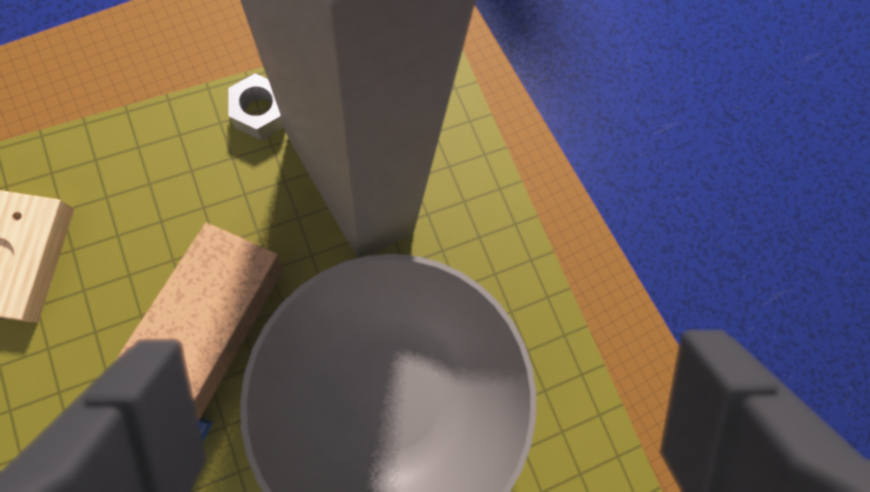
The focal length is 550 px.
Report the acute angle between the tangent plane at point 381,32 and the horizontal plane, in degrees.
approximately 90°
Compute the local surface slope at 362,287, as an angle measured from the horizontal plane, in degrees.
approximately 54°
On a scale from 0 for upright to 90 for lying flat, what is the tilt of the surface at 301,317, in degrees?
approximately 30°
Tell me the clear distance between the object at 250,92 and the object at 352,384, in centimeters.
approximately 10.7 cm
